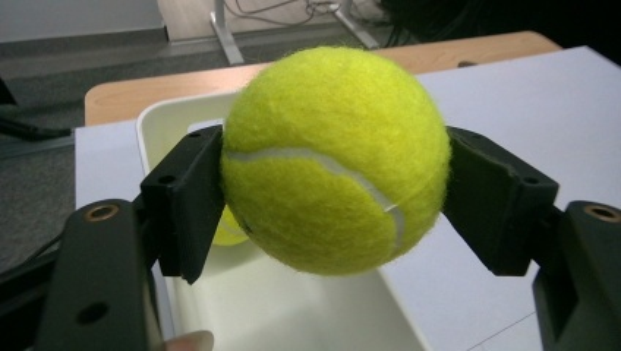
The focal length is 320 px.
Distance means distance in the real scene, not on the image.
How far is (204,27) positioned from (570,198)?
1.867m

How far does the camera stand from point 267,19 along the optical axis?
1910 millimetres

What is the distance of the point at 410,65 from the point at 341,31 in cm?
161.3

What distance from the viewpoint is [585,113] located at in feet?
1.466

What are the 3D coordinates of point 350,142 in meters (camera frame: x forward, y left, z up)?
(0.077, -0.010, 0.008)

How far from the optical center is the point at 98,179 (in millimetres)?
276

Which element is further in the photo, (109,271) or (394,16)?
(394,16)

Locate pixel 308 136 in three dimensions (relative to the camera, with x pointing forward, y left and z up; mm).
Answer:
(78, 0, 9)

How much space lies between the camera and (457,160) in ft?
0.319

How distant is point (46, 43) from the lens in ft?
4.786

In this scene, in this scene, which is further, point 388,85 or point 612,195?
point 612,195

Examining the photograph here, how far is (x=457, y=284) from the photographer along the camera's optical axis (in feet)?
0.820

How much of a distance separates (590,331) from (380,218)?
43mm

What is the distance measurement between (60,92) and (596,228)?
1.689 m

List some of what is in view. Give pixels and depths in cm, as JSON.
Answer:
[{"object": "tennis ball", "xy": [336, 157], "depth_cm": 7.7}]

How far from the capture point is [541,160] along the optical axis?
1.195 feet

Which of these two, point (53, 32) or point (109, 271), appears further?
point (53, 32)

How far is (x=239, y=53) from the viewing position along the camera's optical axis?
61.48 inches
